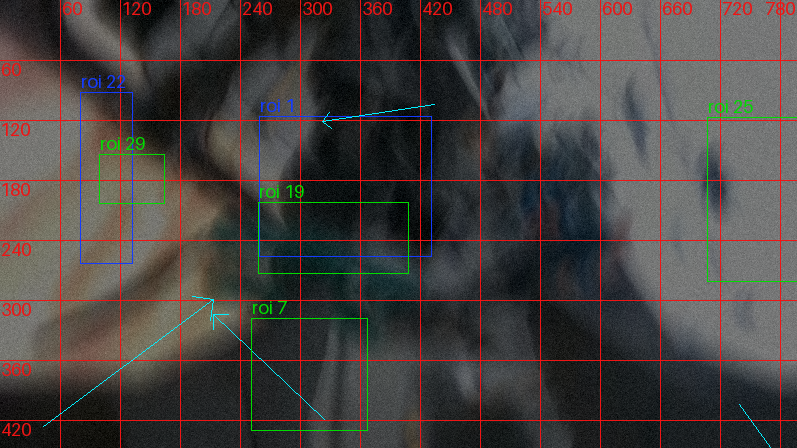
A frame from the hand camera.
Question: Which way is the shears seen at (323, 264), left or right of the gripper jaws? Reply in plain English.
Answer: Should be left.

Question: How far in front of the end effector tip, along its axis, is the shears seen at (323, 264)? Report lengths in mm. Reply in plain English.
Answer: Close to 64 millimetres.

